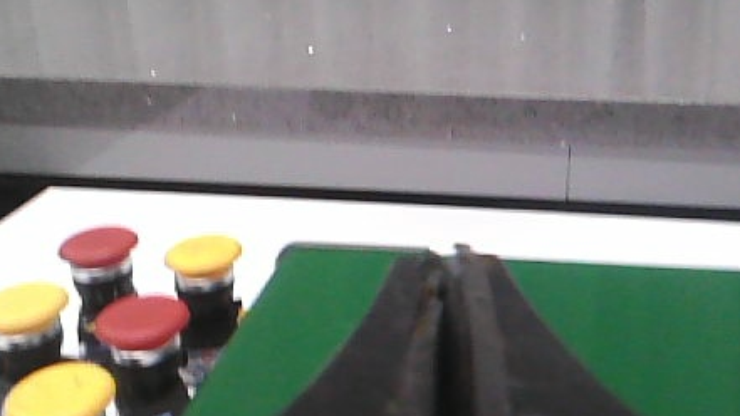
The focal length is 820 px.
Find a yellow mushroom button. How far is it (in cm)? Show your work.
Location: (202, 257)
Endpoints: (166, 256), (239, 256)
Apparent span = 239 − 166 = 73 px
Physical span ≈ 3.5 cm
Distance from the camera = focal length × physical span / apparent span = 820 × 3.5 / 73 = 39.3 cm
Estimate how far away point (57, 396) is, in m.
0.31
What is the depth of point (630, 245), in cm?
57.5
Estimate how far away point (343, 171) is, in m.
0.64
